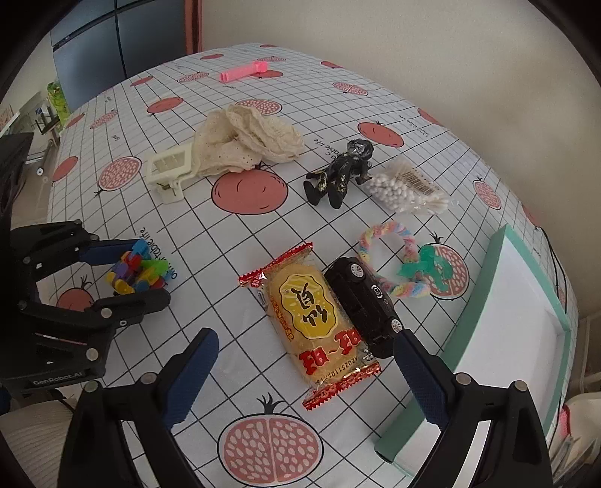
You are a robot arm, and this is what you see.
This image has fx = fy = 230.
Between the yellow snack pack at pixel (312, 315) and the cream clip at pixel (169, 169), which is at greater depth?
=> The cream clip.
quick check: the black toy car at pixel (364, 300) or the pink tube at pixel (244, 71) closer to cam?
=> The black toy car.
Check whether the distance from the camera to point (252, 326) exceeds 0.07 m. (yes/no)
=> Yes.
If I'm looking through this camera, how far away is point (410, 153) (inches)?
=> 10.8 in.
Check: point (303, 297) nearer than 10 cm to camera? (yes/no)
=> No.
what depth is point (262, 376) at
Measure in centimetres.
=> 14.0 cm.
